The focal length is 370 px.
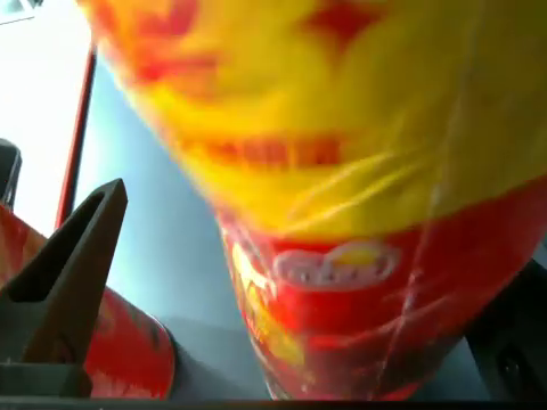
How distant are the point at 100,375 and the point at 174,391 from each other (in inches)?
2.72

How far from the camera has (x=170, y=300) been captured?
0.22 metres

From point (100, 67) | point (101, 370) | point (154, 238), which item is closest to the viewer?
point (101, 370)

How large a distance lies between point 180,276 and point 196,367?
57 millimetres

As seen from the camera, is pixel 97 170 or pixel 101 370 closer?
pixel 101 370

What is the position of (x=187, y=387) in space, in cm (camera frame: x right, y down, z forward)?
(-4.5, 9.5, 19.0)

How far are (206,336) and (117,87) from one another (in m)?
0.26

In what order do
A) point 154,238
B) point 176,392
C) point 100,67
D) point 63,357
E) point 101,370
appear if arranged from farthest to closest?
point 100,67 > point 154,238 > point 176,392 > point 101,370 > point 63,357

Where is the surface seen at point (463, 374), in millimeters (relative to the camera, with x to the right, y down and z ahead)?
(91, 82, 189)

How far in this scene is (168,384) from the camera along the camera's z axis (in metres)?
0.19

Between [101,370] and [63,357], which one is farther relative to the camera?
[101,370]

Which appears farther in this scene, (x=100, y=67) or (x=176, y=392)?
(x=100, y=67)

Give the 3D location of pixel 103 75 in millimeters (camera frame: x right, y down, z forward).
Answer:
(-169, -129, 355)

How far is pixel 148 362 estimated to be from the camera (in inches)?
6.76

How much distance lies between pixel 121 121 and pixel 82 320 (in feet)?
0.88

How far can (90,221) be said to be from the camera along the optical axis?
0.10 meters

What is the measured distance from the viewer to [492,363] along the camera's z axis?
87 millimetres

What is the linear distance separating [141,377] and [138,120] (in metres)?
0.22

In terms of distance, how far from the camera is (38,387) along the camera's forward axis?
0.06 meters

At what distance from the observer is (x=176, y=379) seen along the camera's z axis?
0.630 ft

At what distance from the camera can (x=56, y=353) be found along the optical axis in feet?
0.24

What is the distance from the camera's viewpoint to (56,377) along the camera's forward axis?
59 mm

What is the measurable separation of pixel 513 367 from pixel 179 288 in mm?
181
